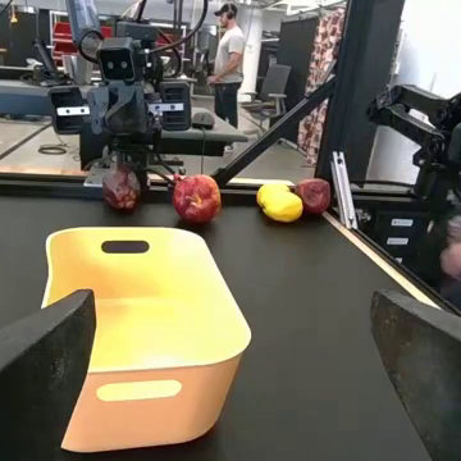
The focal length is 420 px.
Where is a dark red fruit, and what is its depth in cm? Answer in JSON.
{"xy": [122, 186], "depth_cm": 66.8}
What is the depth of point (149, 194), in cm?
74.6
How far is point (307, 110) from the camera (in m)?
0.730
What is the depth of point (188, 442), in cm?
28.8
